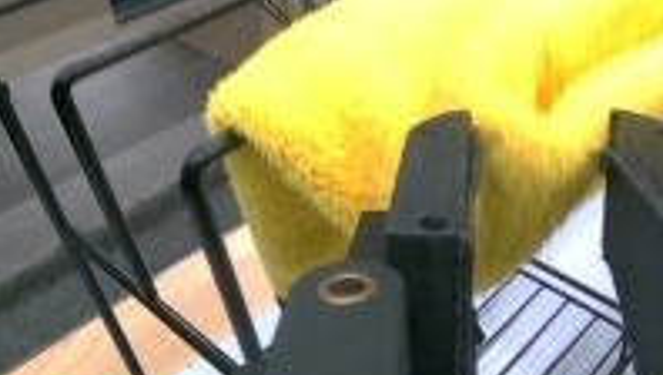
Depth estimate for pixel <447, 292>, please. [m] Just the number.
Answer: 0.078
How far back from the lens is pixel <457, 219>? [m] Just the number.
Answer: 0.079
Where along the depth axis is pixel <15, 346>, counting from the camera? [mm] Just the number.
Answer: 1349
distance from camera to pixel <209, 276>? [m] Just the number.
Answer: 0.519
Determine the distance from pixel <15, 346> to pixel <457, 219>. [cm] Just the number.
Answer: 140.1
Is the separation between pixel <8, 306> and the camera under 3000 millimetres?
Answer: Yep
